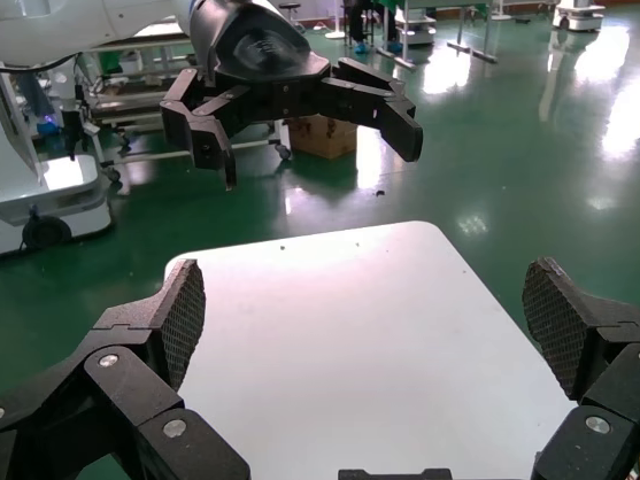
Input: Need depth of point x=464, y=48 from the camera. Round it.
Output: ~490 cm.
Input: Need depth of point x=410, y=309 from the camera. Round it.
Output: ~84 cm.
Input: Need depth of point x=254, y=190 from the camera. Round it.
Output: ~261 cm.
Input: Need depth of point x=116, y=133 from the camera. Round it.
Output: ~323 cm.
